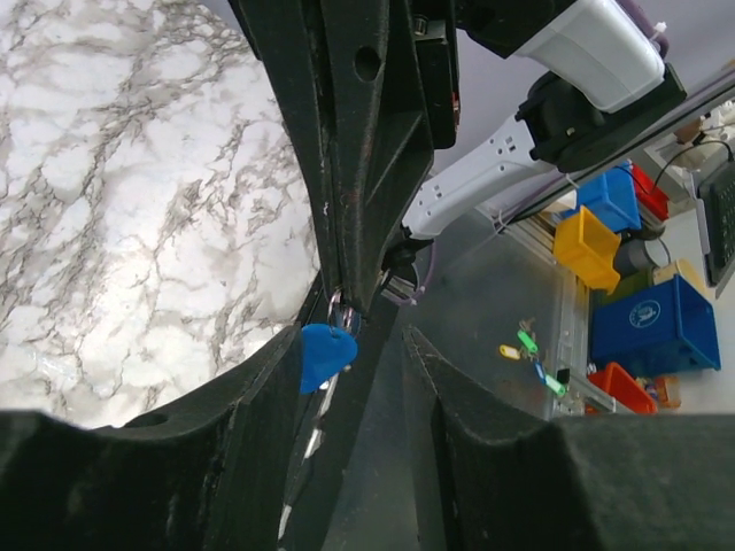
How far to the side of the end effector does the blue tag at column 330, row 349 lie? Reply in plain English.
For the blue tag at column 330, row 349: 7 millimetres to the left.
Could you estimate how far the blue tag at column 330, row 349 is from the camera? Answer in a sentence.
I'd say 148 millimetres.
